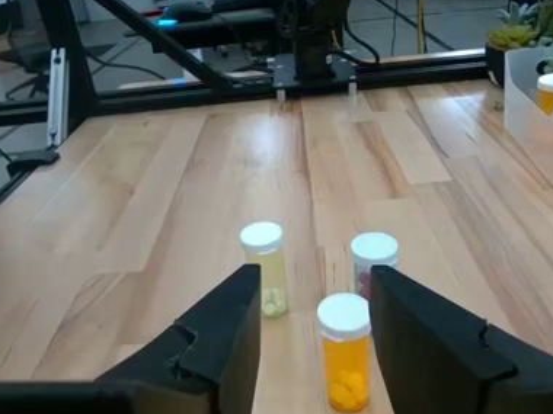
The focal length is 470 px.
* **nearest to cam (point (x=390, y=35)|point (x=48, y=201)):** point (x=48, y=201)
* **depth of point (x=88, y=209):** 460 millimeters
* **camera range to point (x=67, y=7):** 630 millimeters
